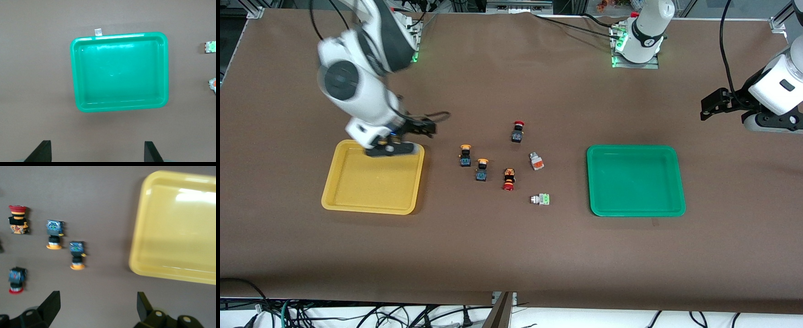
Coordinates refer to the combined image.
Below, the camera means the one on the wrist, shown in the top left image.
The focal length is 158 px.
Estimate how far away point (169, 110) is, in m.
0.59
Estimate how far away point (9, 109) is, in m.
0.60
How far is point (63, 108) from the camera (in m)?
0.60
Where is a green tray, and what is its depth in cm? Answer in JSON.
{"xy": [119, 71], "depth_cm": 57.2}
